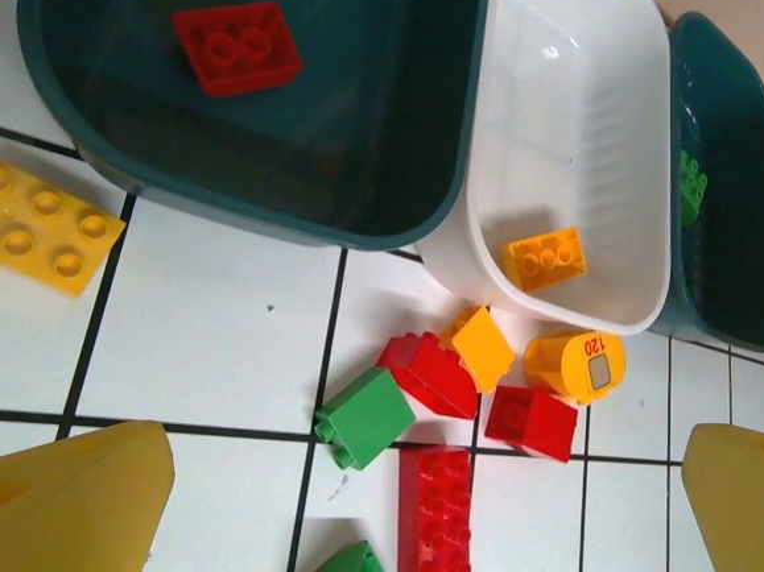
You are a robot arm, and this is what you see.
Operator: For the longest reach from an image edge to the orange brick located at [544, 260], should the arm enter from the right or left edge?
Robot: Left.
Operator: To put a marker next to the red brick located at [239, 48] on the side farthest from the orange brick located at [544, 260], should it go on the right or left of the red brick located at [239, 48] in the photo?
Robot: Left.
